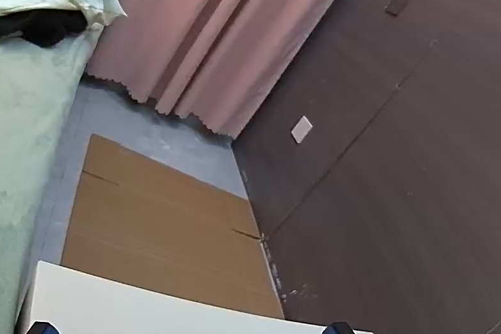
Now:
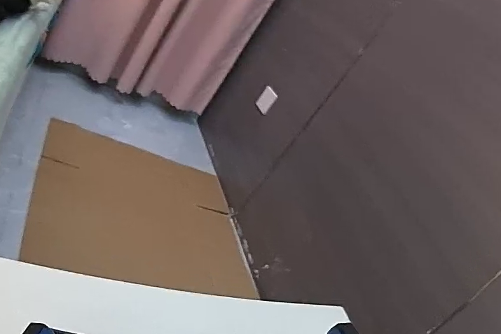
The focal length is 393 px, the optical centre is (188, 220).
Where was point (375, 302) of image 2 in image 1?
[401, 329]
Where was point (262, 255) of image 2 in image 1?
[291, 281]
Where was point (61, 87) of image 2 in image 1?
[102, 104]
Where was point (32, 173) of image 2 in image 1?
[73, 187]
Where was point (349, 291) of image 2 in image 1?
[376, 318]
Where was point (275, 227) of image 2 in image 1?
[306, 254]
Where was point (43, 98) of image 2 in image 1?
[84, 114]
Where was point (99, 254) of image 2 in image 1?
[137, 270]
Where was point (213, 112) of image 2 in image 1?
[248, 137]
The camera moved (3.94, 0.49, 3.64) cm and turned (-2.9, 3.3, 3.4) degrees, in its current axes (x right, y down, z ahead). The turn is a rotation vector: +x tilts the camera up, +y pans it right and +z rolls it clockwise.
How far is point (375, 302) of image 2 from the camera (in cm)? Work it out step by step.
Match in image 1: (401, 329)
Lens distortion: too large to triangulate
Depth ≈ 78.9 cm
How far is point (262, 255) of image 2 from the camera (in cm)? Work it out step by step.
Match in image 1: (291, 281)
Lens distortion: small
Corrected for the turn = (291, 281) rotated by (2.9, -3.3, -3.4) degrees = (269, 255)
Parallax in x = 269 - 262 = 7 px, too small to triangulate
Depth ≈ 117.5 cm
